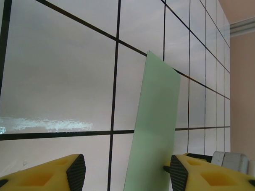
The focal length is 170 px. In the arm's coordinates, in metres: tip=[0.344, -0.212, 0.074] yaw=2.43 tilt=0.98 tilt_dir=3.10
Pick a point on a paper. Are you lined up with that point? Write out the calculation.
Paper: pixel (155, 126)
Going straight down, the gripper lands at: (67, 147)
Error right in the image ≈ 0.131 m
Error up in the image ≈ 0.010 m
Image right, in the arm's axes = (cos(yaw), sin(yaw)) = (cos(2.43), sin(2.43)) = (-0.757, 0.653)
Image up, in the arm's axes = (-sin(yaw), cos(yaw)) = (-0.653, -0.757)
Move = error right · image right + error up · image up = 0.131 · (-0.757, 0.653) + 0.010 · (-0.653, -0.757) = (-0.106, 0.078) m
New position = tip + move = (0.344, -0.212) + (-0.106, 0.078) = (0.238, -0.134) m
Length of the move = √((-0.106)² + 0.078²) = 0.132 m
Lined up (within 0.02 m)? 0.132 ≥ 0.02, so no
